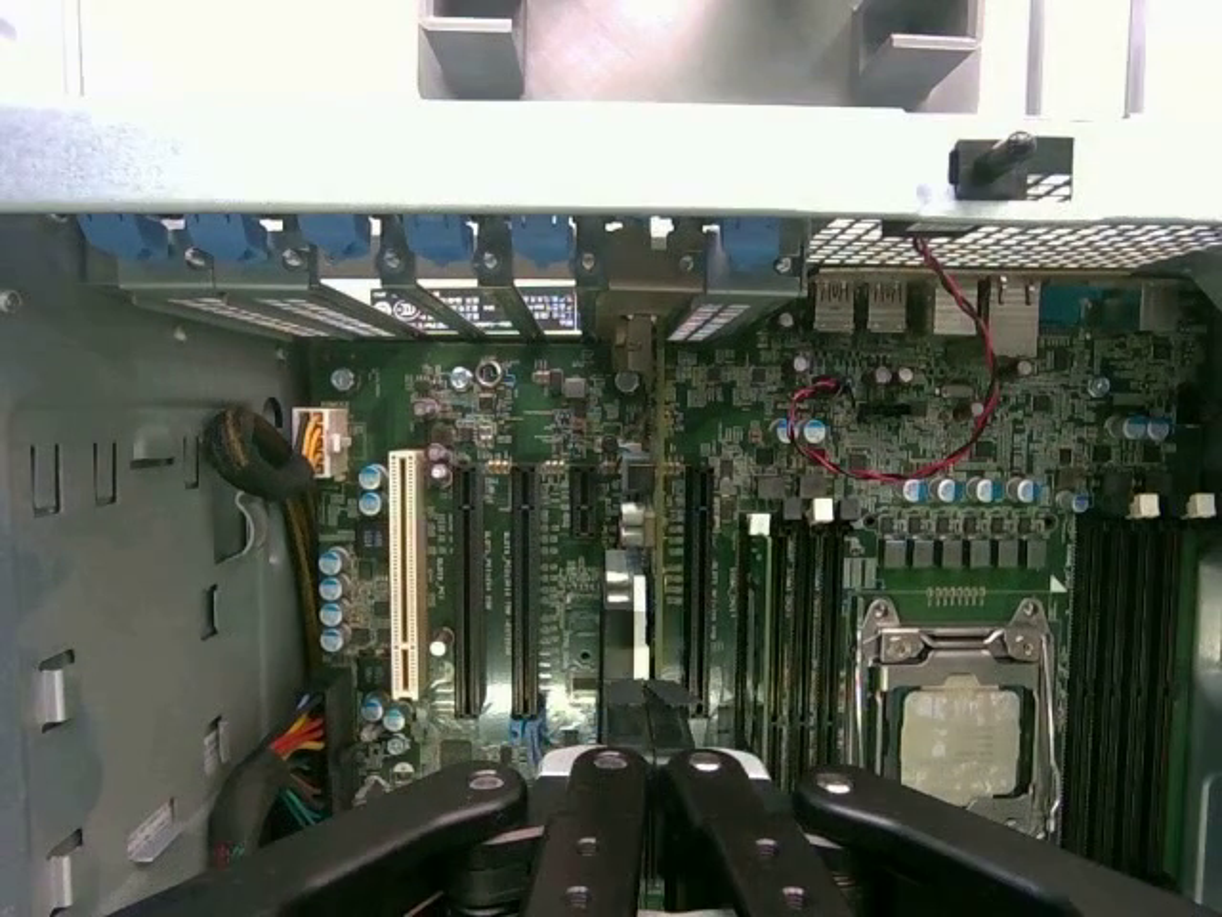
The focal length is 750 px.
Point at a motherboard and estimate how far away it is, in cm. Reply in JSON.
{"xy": [554, 524], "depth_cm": 26.9}
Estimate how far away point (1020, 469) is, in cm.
27.0
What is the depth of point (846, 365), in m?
0.266
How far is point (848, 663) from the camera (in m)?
0.272
